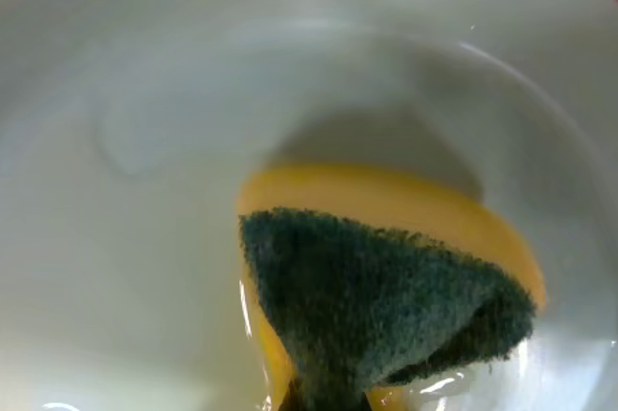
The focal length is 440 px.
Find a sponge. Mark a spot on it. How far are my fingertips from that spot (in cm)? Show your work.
Where the fingertips would meet: at (324, 402), depth: about 9.5 cm
Sponge: at (392, 272), depth: about 8.5 cm
Forward = object depth - fingertip depth = 8.5 - 9.5 = -1.0 cm
Right of the fingertips: about 1.3 cm
Down from the fingertips: about -2.9 cm
Distance = sqrt(forward^2 + right^2 + down^2) = sqrt((-1.0)^2 + 1.3^2 + (-2.9)^2) = 3.3 cm
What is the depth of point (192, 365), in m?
0.100
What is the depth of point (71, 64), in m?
0.073
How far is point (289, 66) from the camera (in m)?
0.081
